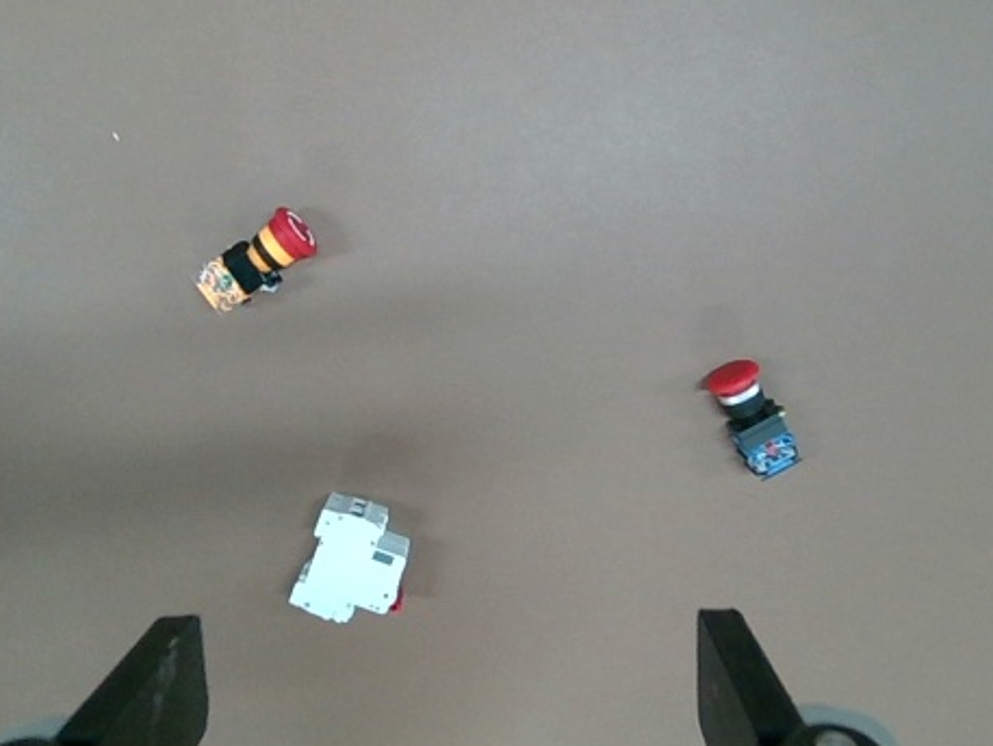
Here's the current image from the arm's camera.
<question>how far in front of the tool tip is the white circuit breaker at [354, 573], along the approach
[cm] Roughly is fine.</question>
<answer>39 centimetres or so.</answer>
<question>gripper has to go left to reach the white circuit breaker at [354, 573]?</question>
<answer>yes</answer>
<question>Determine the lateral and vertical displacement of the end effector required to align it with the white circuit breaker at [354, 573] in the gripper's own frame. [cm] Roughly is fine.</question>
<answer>You'd move 9 centimetres to the left and 16 centimetres down.</answer>
